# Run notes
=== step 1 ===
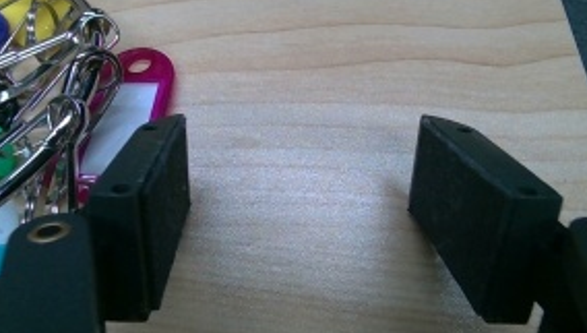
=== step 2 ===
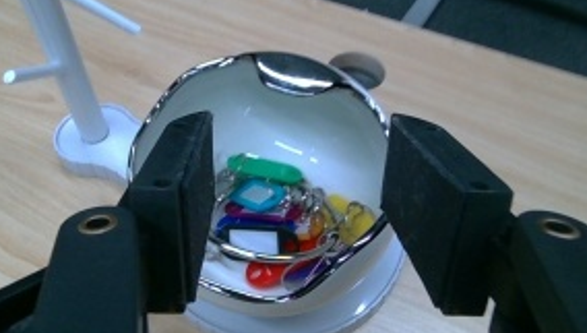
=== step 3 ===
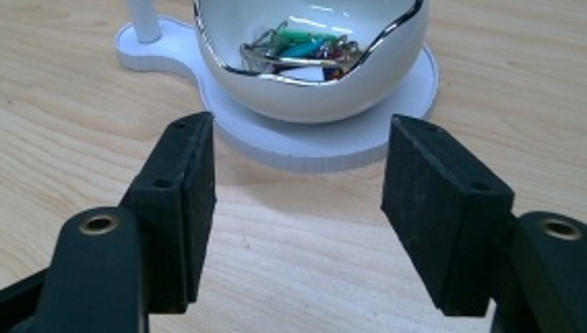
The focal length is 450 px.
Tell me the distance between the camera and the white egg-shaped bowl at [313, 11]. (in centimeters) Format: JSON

{"value_cm": 30.7}

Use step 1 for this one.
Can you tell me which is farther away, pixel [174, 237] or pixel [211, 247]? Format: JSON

{"value": "pixel [211, 247]"}

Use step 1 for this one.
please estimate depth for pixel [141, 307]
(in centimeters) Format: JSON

{"value_cm": 7.0}

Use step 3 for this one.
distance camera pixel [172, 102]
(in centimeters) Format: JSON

{"value_cm": 32.6}

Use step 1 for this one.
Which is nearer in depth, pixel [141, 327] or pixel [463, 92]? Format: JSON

{"value": "pixel [141, 327]"}

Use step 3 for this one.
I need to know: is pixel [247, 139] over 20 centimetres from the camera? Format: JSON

{"value": true}

